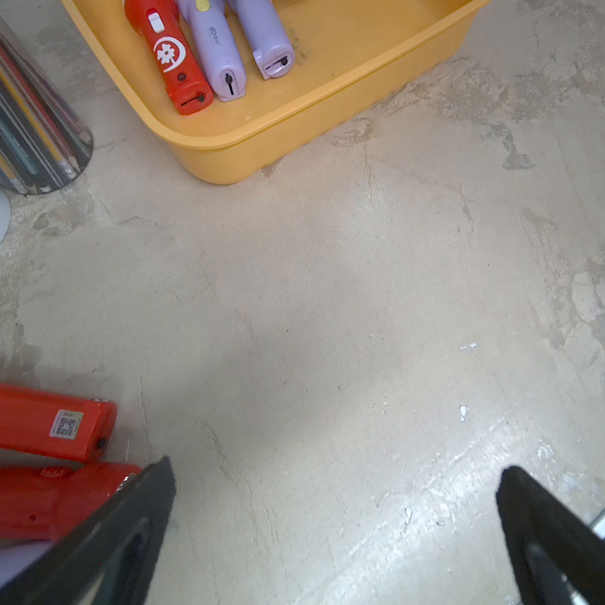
Holding the gripper in place, does the red flashlight located at [19, 502] have to shift left to align with it horizontally? Write 1 for yes and 0 for no. 0
up or down in the image to move the gripper away from the red flashlight located at [19, 502]? Up
Suppose the gripper extends 5 centimeters forward. Do the fingertips end up short of the point level with the red flashlight located at [19, 502]? Write 1 for yes and 0 for no. 1
